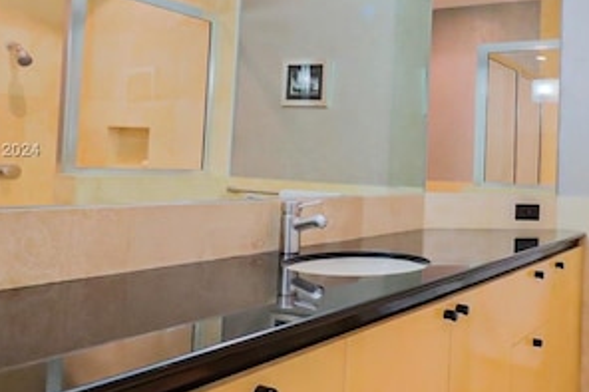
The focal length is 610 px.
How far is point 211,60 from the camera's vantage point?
1.47 metres

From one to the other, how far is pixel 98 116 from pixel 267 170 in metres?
0.55

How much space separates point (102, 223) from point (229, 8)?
58cm

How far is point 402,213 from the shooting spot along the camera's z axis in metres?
2.23

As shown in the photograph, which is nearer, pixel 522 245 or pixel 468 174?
pixel 522 245

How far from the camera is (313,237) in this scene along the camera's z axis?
1827mm

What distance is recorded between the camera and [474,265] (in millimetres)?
1480

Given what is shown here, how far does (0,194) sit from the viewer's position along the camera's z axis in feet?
3.75

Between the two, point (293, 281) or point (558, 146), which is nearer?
point (293, 281)

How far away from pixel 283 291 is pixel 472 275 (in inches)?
20.0

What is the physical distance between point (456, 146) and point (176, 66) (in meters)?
1.34

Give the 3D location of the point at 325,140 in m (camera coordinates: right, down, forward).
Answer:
(0.11, -0.18, 1.98)

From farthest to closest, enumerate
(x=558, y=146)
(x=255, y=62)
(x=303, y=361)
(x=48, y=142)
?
(x=558, y=146)
(x=255, y=62)
(x=48, y=142)
(x=303, y=361)

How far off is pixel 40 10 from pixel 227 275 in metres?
0.60

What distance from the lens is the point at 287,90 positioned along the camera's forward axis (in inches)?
70.8

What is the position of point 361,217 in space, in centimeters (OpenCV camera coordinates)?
(23, 7, 204)

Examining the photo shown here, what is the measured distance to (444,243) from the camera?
1910mm

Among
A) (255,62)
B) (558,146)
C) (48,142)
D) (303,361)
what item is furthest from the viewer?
(558,146)

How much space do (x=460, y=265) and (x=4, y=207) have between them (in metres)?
0.96

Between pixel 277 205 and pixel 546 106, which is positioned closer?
pixel 277 205

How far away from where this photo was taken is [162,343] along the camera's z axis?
0.85 metres

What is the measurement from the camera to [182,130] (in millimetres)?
1436

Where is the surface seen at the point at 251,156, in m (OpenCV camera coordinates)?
(-0.10, -0.11, 1.64)
